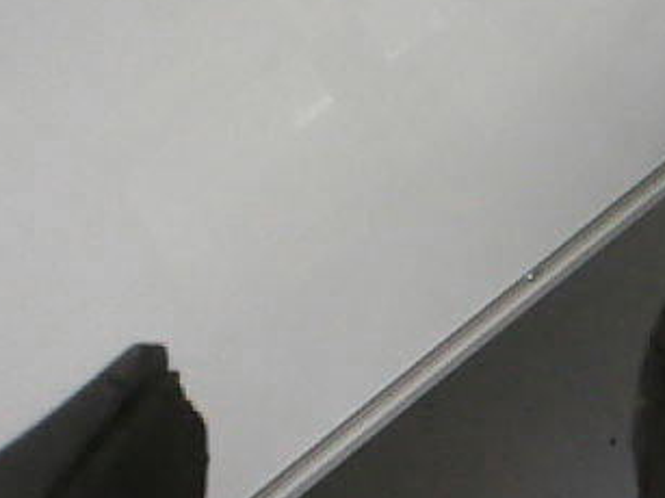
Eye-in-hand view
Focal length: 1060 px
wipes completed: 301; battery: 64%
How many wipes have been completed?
301 wipes
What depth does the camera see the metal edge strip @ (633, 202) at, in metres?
0.466 m
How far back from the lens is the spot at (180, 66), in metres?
0.332 m
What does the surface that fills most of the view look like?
It is a plain, smooth, pale grey or white surface with faint bright reflections.
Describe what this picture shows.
A pale, smooth surface with a metallic strip along its edge meets a darker grey area, with dark gripper fingers at the sides of the view.
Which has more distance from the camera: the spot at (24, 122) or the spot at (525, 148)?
The spot at (525, 148)
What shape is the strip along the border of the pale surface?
It is long, narrow and straight.
